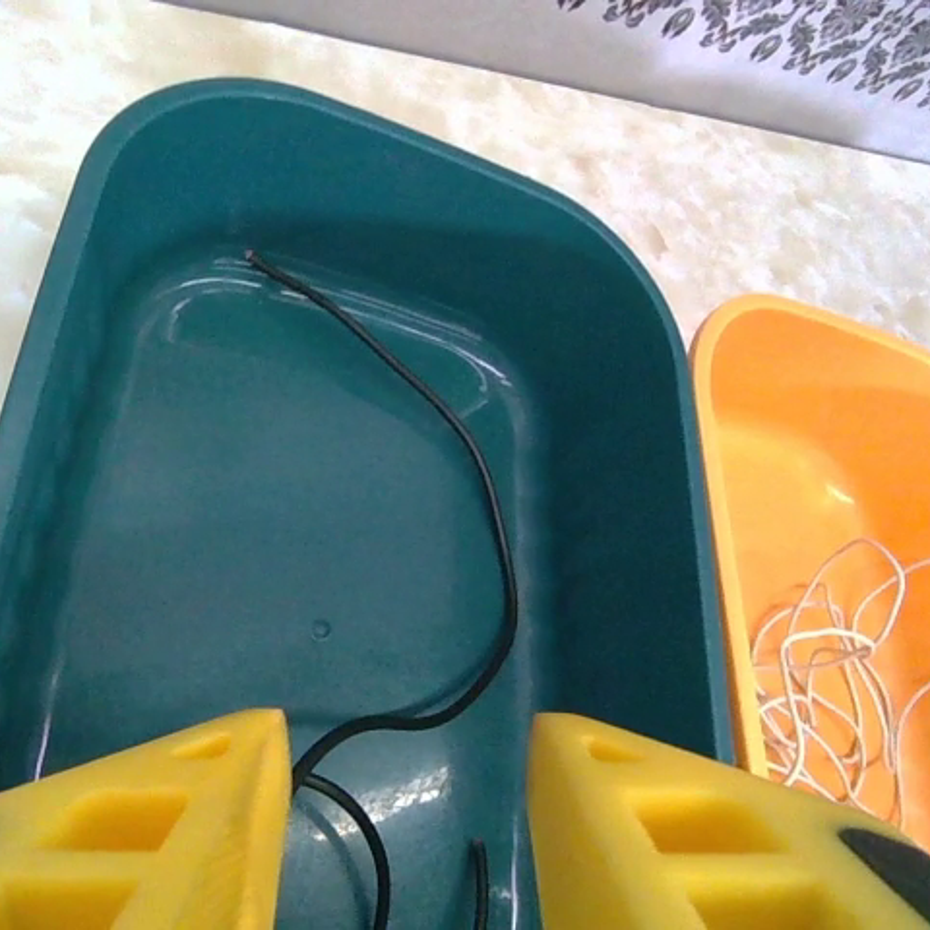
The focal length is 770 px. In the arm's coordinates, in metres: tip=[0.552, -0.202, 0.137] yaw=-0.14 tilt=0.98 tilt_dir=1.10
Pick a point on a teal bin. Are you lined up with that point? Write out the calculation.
Teal bin: pixel (229, 518)
Where the gripper would land if lowered vertically: (205, 788)
Gap right in the image ≈ -0.003 m
Gap up in the image ≈ 0.069 m
Image right, in the arm's axes = (cos(yaw), sin(yaw)) = (cos(-0.14), sin(-0.14)) = (0.990, -0.140)
Image up, in the arm's axes = (-sin(yaw), cos(yaw)) = (0.140, 0.990)
Move = gap right * image right + gap up * image up = -0.003 * (0.990, -0.140) + 0.069 * (0.140, 0.990) = (0.007, 0.069) m
Target = tip + move = (0.552, -0.202) + (0.007, 0.069) = (0.559, -0.133) m
Length of the move = sqrt(0.007^2 + 0.069^2) = 0.069 m
Lined up (within 0.02 m)? 0.069 >= 0.02, so no
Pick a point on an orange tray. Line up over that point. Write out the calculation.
Orange tray: pixel (839, 434)
Where the gripper would land if lowered vertically: (205, 788)
Gap right in the image ≈ 0.234 m
Gap up in the image ≈ 0.140 m
Image right, in the arm's axes = (cos(yaw), sin(yaw)) = (cos(-0.14), sin(-0.14)) = (0.990, -0.140)
Image up, in the arm's axes = (-sin(yaw), cos(yaw)) = (0.140, 0.990)
Move = gap right * image right + gap up * image up = 0.234 * (0.990, -0.140) + 0.140 * (0.140, 0.990) = (0.251, 0.106) m
Target = tip + move = (0.552, -0.202) + (0.251, 0.106) = (0.803, -0.096) m
Length of the move = sqrt(0.251^2 + 0.106^2) = 0.272 m
Lined up already (within 0.02 m)? 0.272 >= 0.02, so no
